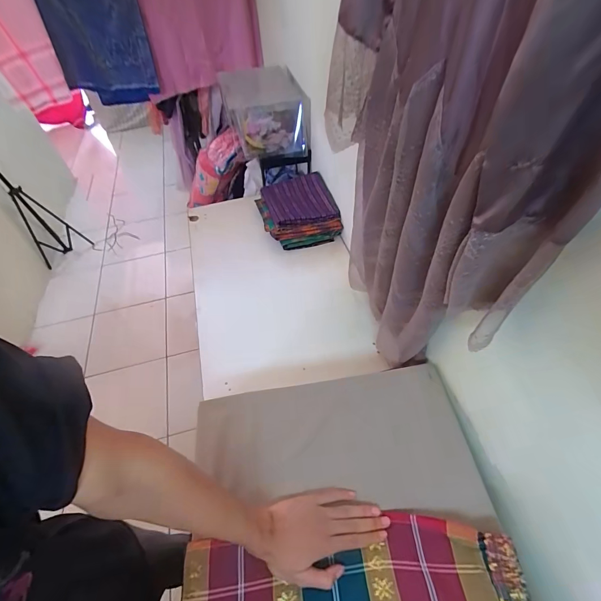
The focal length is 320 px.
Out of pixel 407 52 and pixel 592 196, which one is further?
pixel 407 52

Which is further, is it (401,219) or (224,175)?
(224,175)

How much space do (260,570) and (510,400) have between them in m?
0.435

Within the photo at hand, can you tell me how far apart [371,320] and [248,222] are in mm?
626

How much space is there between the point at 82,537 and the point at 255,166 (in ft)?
4.498

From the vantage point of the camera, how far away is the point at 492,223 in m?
0.340

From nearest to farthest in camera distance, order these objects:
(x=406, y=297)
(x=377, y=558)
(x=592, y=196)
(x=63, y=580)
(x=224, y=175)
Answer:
(x=592, y=196), (x=63, y=580), (x=377, y=558), (x=406, y=297), (x=224, y=175)

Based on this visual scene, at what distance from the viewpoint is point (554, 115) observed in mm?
256

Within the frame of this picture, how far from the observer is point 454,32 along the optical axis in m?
0.344

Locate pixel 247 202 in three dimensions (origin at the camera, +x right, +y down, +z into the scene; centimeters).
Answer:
(-21.4, -39.1, 129.5)

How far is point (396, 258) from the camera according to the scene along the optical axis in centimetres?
60.6

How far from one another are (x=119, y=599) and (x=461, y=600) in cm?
44.8

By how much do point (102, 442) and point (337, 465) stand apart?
0.395 meters

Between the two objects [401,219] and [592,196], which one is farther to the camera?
[401,219]

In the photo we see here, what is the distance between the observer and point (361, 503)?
51.8 cm

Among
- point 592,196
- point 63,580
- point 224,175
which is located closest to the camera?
point 592,196

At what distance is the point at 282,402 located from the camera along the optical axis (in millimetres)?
630

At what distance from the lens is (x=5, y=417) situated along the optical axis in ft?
0.720

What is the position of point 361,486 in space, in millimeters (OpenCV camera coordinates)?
(102, 311, 541)

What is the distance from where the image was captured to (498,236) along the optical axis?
0.354m

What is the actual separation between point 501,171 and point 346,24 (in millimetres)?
403

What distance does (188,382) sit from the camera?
5.870 feet

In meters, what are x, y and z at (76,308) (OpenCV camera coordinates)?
(-1.523, 0.052, 2.194)
